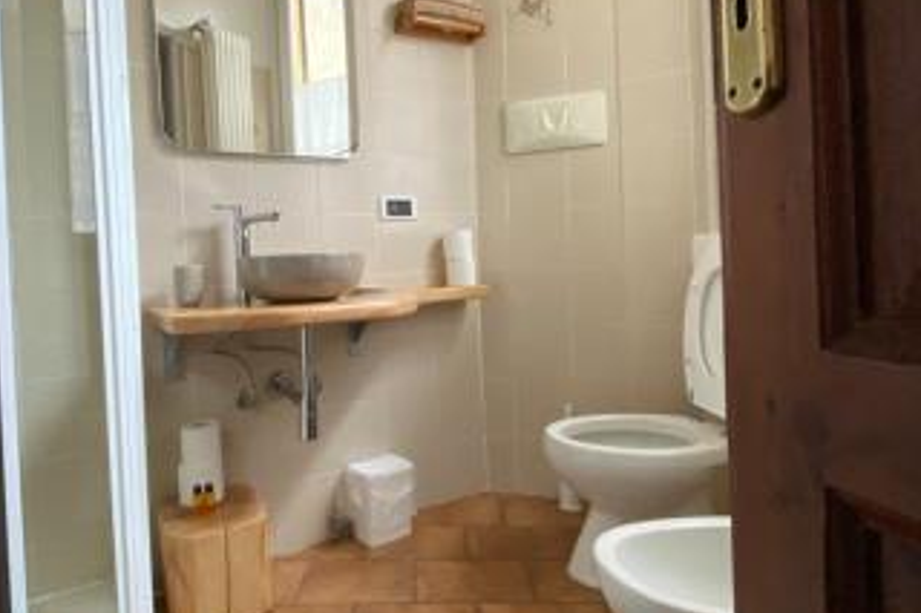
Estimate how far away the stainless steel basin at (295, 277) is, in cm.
159.4
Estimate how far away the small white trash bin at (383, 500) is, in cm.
189.6
